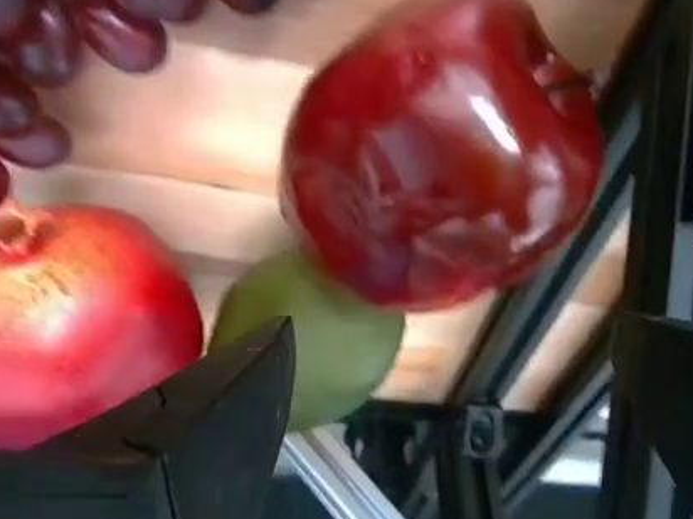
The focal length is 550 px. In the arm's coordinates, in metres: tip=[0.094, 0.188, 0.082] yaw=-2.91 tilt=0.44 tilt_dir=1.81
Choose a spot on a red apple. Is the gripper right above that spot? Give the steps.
Red apple: pixel (436, 152)
Where the gripper would land: (448, 225)
Gap right in the picture ≈ -0.003 m
Gap up in the picture ≈ 0.017 m
Picture right, in the arm's axes = (cos(yaw), sin(yaw)) = (cos(-2.91), sin(-2.91)) = (-0.973, -0.230)
Picture up, in the arm's axes = (-sin(yaw), cos(yaw)) = (0.230, -0.973)
Move = gap right × picture right + gap up × picture up = -0.003 × (-0.973, -0.230) + 0.017 × (0.230, -0.973) = (0.007, -0.016) m
Target = tip + move = (0.094, 0.188) + (0.007, -0.016) = (0.101, 0.172) m
Length of the move = √(0.007² + (-0.016)²) = 0.017 m
Lined up (within 0.02 m)? 0.017 < 0.02, so yes
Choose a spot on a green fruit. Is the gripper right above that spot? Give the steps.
Green fruit: pixel (320, 343)
Where the gripper would land: (448, 225)
Gap right in the picture ≈ -0.037 m
Gap up in the picture ≈ -0.058 m
Picture right, in the arm's axes = (cos(yaw), sin(yaw)) = (cos(-2.91), sin(-2.91)) = (-0.973, -0.230)
Picture up, in the arm's axes = (-sin(yaw), cos(yaw)) = (0.230, -0.973)
Move = gap right × picture right + gap up × picture up = -0.037 × (-0.973, -0.230) + (-0.058) × (0.230, -0.973) = (0.023, 0.065) m
Target = tip + move = (0.094, 0.188) + (0.023, 0.065) = (0.117, 0.253) m
Length of the move = √(0.023² + 0.065²) = 0.069 m
Lined up (within 0.02 m)? 0.069 ≥ 0.02, so no
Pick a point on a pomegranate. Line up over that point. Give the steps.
Pomegranate: pixel (49, 318)
Where the gripper would land: (448, 225)
Gap right in the picture ≈ -0.109 m
Gap up in the picture ≈ -0.033 m
Picture right, in the arm's axes = (cos(yaw), sin(yaw)) = (cos(-2.91), sin(-2.91)) = (-0.973, -0.230)
Picture up, in the arm's axes = (-sin(yaw), cos(yaw)) = (0.230, -0.973)
Move = gap right × picture right + gap up × picture up = -0.109 × (-0.973, -0.230) + (-0.033) × (0.230, -0.973) = (0.098, 0.057) m
Target = tip + move = (0.094, 0.188) + (0.098, 0.057) = (0.192, 0.245) m
Length of the move = √(0.098² + 0.057²) = 0.113 m
Lined up before the move (within 0.02 m)? 0.113 ≥ 0.02, so no
